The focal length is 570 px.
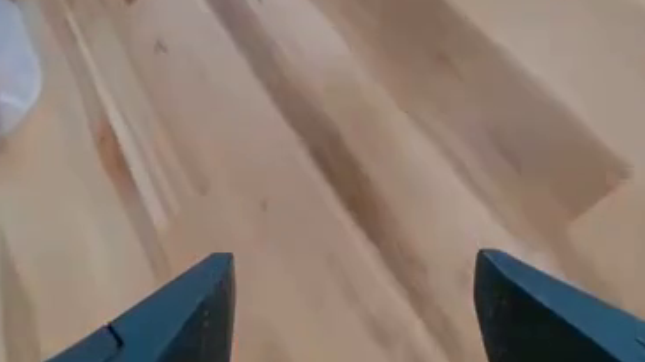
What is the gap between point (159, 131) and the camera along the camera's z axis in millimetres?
309

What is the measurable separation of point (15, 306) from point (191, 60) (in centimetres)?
17.5

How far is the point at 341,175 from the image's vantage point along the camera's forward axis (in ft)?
0.806

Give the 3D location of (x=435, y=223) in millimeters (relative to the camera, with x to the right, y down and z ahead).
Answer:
(43, 16, 219)

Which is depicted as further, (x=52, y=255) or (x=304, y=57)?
(x=52, y=255)

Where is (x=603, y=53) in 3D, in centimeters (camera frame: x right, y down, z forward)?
(10.1, -4.6, 20.8)

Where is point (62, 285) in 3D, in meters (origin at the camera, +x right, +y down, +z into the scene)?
(-0.143, 0.057, 0.310)

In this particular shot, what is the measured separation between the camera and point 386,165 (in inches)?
9.33

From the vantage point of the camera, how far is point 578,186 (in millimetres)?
199

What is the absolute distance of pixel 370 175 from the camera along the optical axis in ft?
0.784

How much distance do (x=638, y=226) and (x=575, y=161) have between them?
0.030 m

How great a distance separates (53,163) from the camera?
348 millimetres

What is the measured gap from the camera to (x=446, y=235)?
0.216 m

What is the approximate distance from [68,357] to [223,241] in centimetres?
20.1

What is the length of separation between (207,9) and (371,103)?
12.8 cm

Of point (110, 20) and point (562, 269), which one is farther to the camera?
point (110, 20)

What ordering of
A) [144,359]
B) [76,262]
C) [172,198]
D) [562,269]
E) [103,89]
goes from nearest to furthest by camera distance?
[144,359] → [562,269] → [172,198] → [76,262] → [103,89]

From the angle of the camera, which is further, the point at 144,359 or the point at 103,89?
the point at 103,89

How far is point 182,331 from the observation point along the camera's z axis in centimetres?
7.4

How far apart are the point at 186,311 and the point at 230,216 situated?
0.629 ft

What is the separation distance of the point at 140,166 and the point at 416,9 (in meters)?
0.165

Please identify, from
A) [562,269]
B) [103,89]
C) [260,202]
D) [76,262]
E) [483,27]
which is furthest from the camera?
[103,89]

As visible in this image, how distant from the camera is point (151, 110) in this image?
0.318 metres
